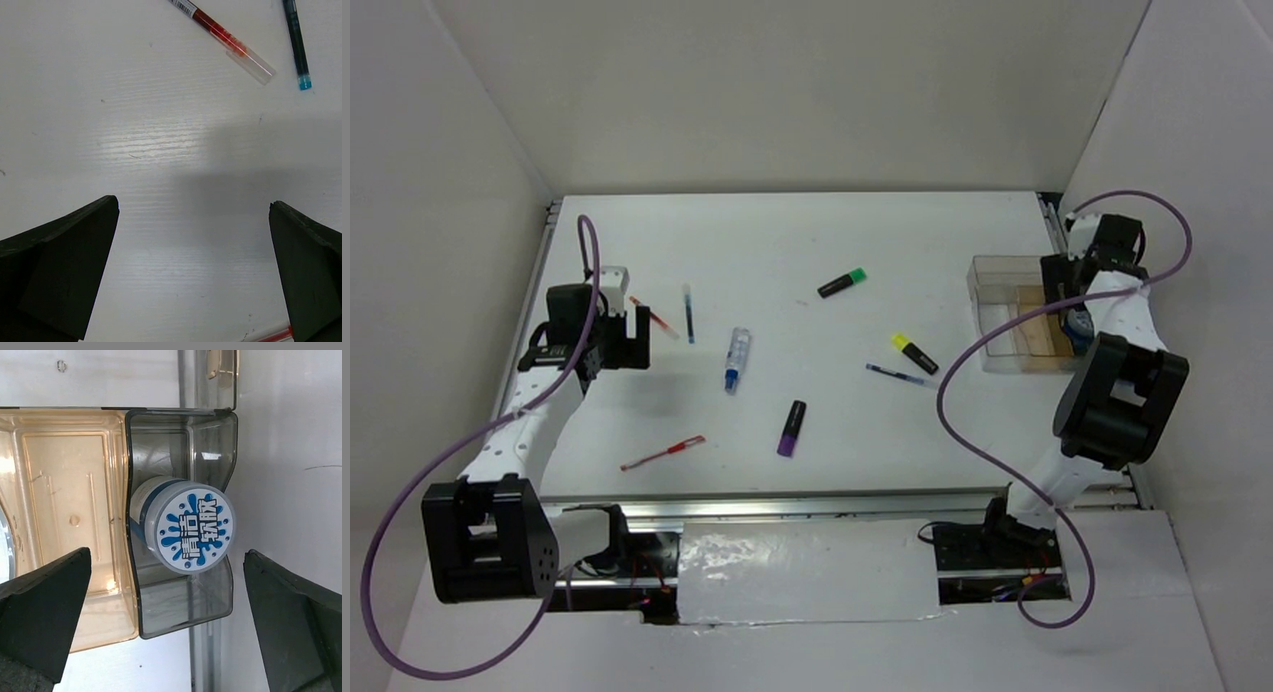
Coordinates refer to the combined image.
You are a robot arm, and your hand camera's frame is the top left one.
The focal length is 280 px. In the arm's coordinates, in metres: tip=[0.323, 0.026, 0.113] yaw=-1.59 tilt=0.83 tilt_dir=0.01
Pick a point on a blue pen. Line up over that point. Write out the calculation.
Blue pen: at (295, 43)
Where the gripper would land: (200, 186)
Offset right in the image: about 0.079 m
Offset up in the image: about 0.122 m
Image right, in the arm's axes = (cos(yaw), sin(yaw)) = (cos(-1.59), sin(-1.59)) = (-0.019, -1.000)
Image up, in the arm's axes = (-sin(yaw), cos(yaw)) = (1.000, -0.019)
Move = offset right * image right + offset up * image up = 0.079 * (-0.019, -1.000) + 0.122 * (1.000, -0.019) = (0.120, -0.081) m
Goal = tip + move = (0.323, 0.026) + (0.120, -0.081) = (0.443, -0.055) m
Distance to move = sqrt(0.120^2 + (-0.081)^2) = 0.145 m
Already lined up (within 0.02 m)? 0.145 >= 0.02, so no
